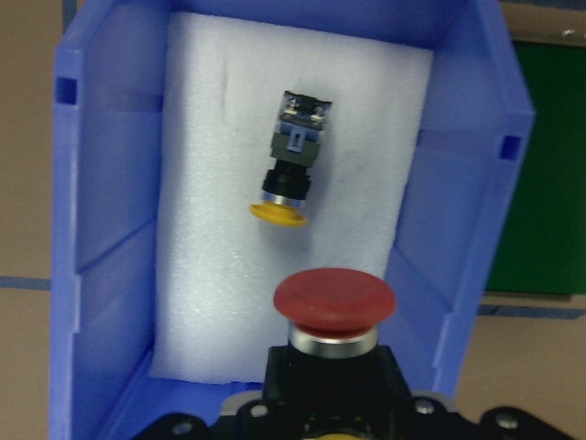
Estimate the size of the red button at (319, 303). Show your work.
Real size: about 3.7 cm
Edge pixels: (274, 303), (395, 303)
Size in pixels = 395 - 274 = 121 px
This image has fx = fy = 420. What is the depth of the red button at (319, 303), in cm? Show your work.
Depth = focal length * real size / size in pixels = 420 * 3.7 / 121 = 12.8 cm
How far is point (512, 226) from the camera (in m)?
0.264
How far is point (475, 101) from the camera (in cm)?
21.5
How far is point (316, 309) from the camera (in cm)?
12.3
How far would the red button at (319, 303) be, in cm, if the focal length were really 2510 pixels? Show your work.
Depth = focal length * real size / size in pixels = 2510 * 3.7 / 121 = 76.8 cm
